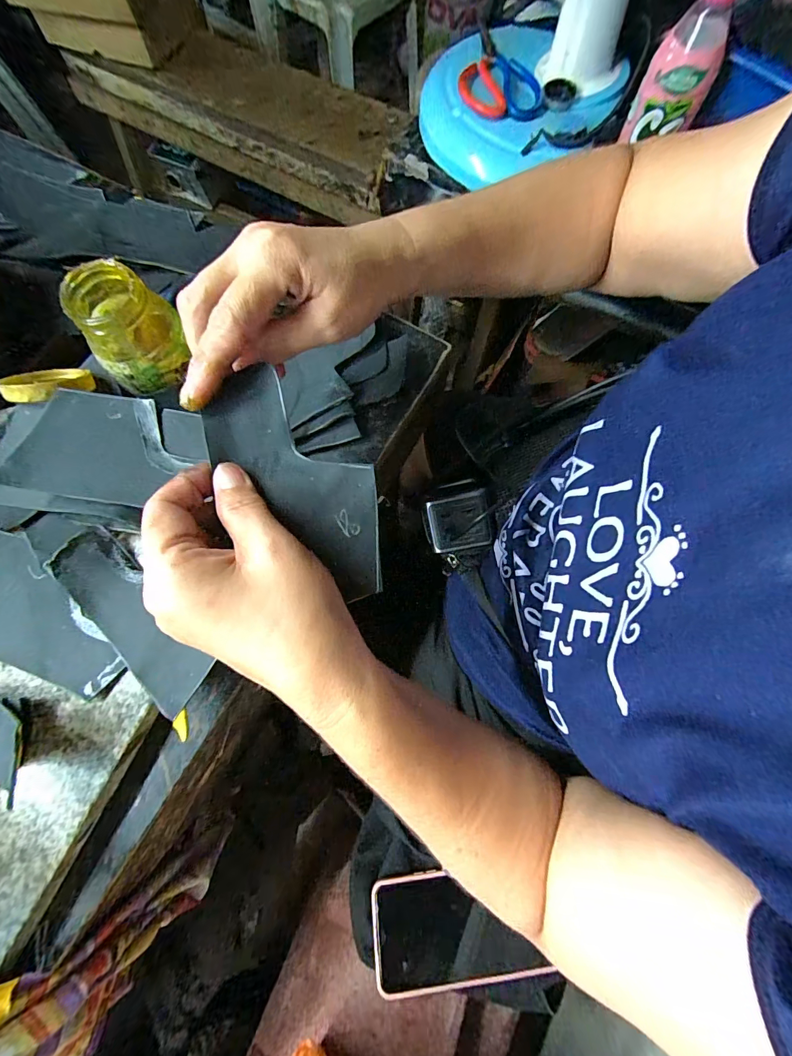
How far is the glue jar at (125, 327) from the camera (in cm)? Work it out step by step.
Edges: (86, 262), (172, 388)
Actual size across the line of sight ~ 11.2 cm
Size in the image = sqrt((172 - 86)**2 + (388 - 262)**2) = 153 px
Focal length ~ 390 px
Distance from the camera = focal length * actual size / size in the image = 390 * 11.2 / 153 = 28.5 cm
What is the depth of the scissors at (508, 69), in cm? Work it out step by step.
Edges: (478, 31), (544, 105)
Actual size across the line of sight ~ 12.7 cm
Size in the image = sqrt((544 - 478)**2 + (105 - 31)**2) = 99 px
Distance from the camera = focal length * actual size / size in the image = 390 * 12.7 / 99 = 50.0 cm
